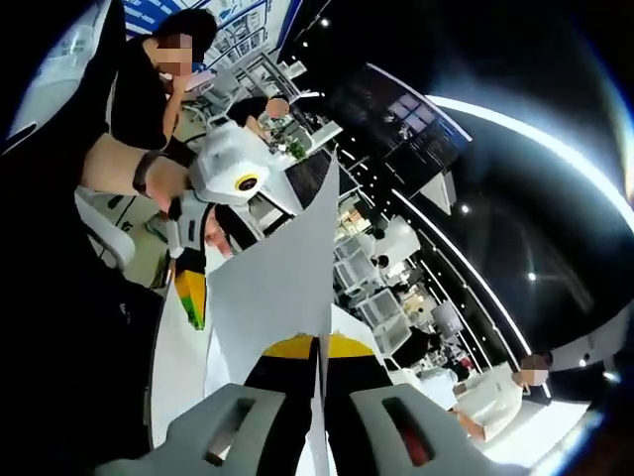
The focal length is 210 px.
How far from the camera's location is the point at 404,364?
1.926 meters

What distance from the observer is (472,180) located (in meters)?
2.273

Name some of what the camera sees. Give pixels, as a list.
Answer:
- single white sheet (280, 272)

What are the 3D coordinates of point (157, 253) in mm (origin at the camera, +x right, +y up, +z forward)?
(-942, -75, 957)

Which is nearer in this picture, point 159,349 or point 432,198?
point 159,349

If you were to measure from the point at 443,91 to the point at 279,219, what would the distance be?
248.5cm

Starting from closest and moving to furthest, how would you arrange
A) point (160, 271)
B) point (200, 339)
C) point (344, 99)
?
point (200, 339) < point (344, 99) < point (160, 271)

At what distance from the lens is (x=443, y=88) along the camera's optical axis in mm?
1625

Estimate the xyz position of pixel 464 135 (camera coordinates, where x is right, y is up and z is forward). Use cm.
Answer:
(51.2, 36.8, 52.6)

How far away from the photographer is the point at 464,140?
530 mm

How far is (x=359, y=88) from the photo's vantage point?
719 millimetres

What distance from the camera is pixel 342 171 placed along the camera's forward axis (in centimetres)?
77.4

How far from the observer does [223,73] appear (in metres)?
2.451

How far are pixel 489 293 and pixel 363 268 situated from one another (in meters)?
2.701

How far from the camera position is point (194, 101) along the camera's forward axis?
239.2 cm

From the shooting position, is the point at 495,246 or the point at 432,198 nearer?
the point at 495,246

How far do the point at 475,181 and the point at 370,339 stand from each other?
262.4 centimetres

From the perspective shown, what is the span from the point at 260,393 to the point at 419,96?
909 millimetres
